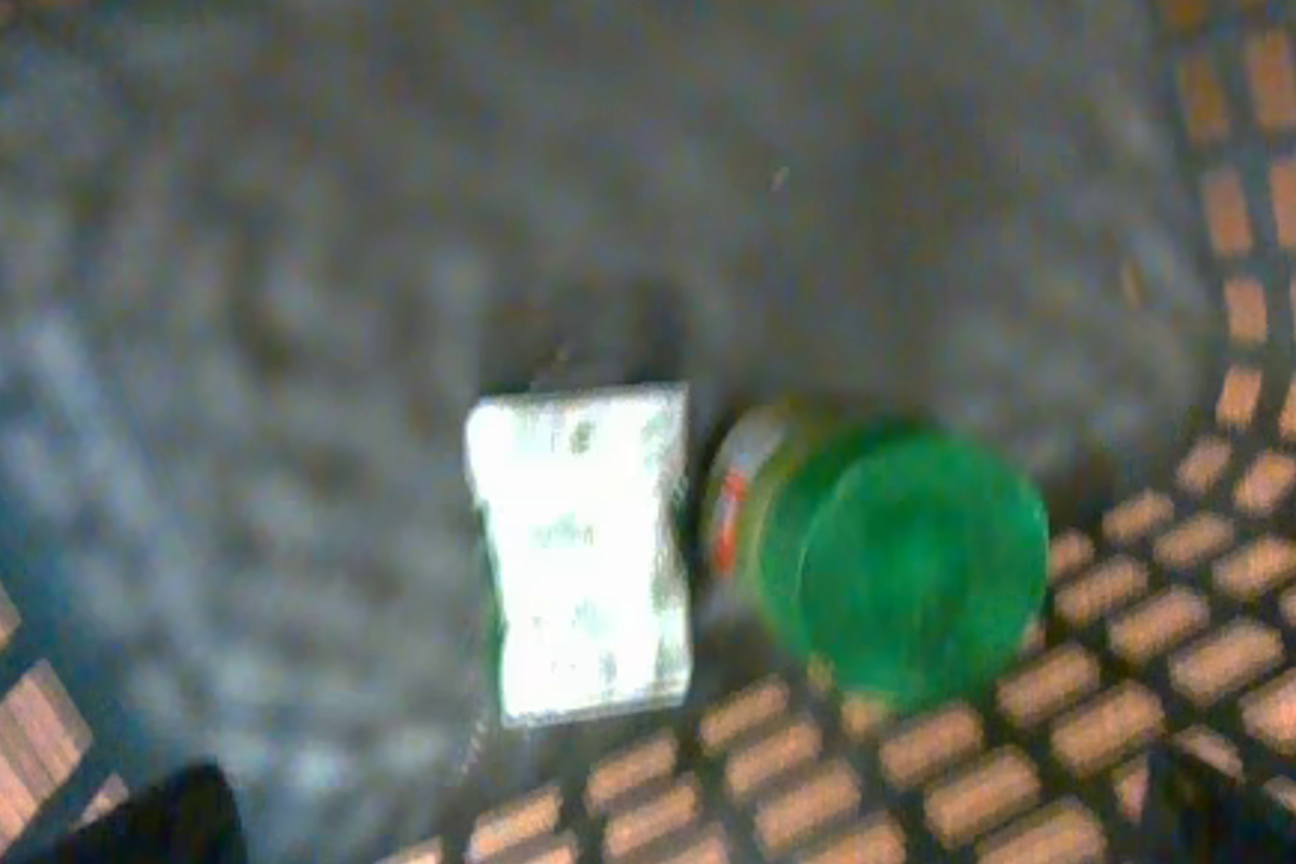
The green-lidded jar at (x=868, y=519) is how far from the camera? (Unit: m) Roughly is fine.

Estimated at 0.22 m.

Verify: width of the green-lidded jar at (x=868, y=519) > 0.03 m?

yes

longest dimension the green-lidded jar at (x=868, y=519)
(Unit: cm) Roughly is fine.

Around 9 cm, longest side.

